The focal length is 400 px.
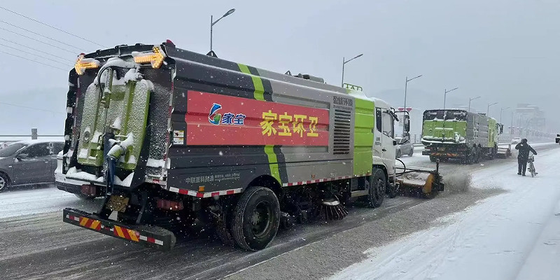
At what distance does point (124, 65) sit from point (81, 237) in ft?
9.43

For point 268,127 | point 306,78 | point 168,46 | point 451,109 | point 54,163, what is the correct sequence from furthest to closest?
point 451,109 > point 54,163 > point 306,78 > point 268,127 > point 168,46

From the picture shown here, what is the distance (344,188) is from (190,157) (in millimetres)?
4161

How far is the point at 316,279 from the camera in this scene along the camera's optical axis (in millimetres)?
4723

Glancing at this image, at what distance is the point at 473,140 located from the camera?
23188mm

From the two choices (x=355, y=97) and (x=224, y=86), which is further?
(x=355, y=97)

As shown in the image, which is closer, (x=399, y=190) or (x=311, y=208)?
(x=311, y=208)

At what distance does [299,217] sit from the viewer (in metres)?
7.06

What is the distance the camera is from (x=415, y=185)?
1088cm

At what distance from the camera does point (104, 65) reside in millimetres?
5137

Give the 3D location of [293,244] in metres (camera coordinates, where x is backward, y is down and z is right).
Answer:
(-6.18, 1.60, 0.21)

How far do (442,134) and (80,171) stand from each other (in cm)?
2110

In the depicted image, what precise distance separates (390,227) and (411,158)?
64.6ft

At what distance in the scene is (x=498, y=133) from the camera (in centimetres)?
2973

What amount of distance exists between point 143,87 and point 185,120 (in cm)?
66

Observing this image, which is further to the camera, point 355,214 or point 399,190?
point 399,190

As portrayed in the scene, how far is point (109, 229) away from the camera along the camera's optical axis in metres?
4.95

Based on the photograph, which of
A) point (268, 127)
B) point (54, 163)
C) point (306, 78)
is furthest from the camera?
point (54, 163)

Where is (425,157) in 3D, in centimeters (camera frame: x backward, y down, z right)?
(-2797, 118, 1008)

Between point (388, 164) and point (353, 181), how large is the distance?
70.1 inches

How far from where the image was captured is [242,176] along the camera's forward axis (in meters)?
5.49

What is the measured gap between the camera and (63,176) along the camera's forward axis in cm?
565

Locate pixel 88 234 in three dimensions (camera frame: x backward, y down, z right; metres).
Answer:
(-6.40, 1.49, -3.02)
